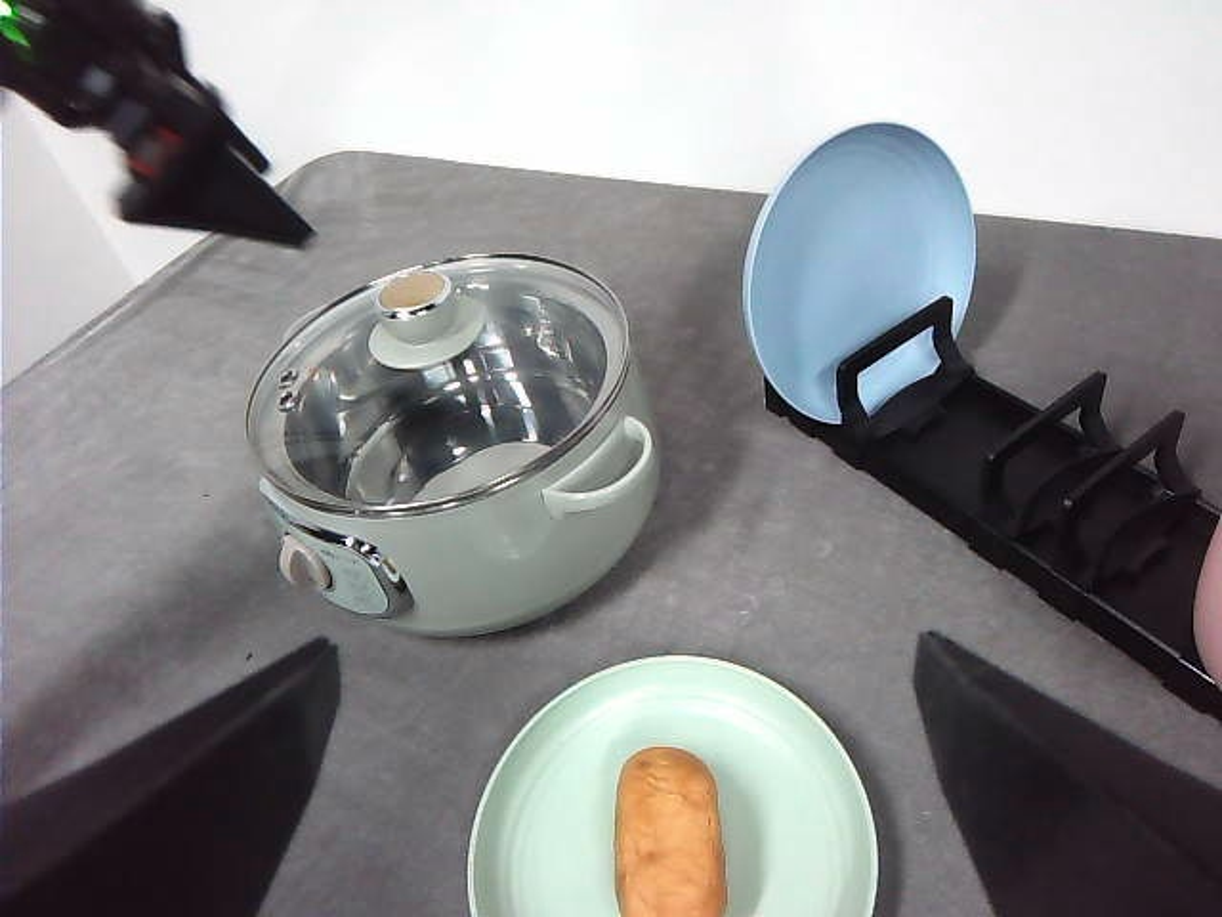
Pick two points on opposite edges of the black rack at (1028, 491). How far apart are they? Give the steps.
Real span ≈ 12.5 cm
Edge pixels: (988, 558), (1101, 397)
Span in pixels = √((1101 - 988)² + (558 - 397)²) = 197 px
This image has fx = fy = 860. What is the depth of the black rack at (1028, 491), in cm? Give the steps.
Distance = focal length · real span / span in pixels = 860 · 12.5 / 197 = 54.6 cm
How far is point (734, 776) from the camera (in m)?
0.46
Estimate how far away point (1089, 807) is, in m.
0.09
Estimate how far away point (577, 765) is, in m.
0.48
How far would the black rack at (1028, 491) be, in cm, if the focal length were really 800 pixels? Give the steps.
Distance = focal length · real span / span in pixels = 800 · 12.5 / 197 = 50.8 cm
